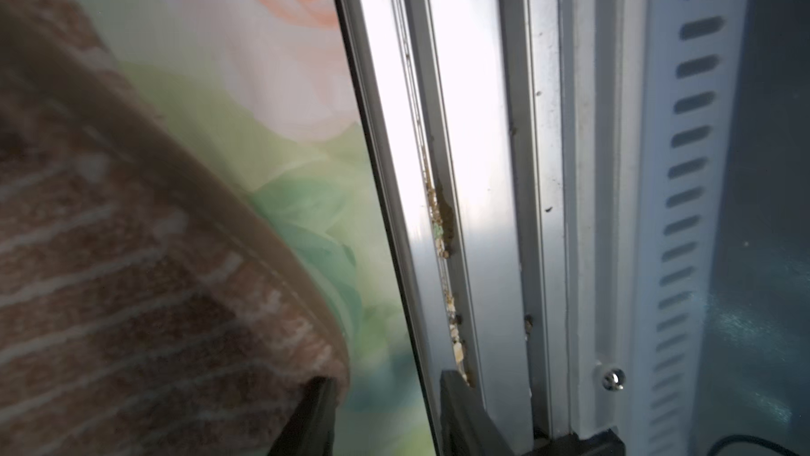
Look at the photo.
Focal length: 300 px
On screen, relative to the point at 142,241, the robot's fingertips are lower.
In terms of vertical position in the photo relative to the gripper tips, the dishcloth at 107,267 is further up.
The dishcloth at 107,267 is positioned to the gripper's left.
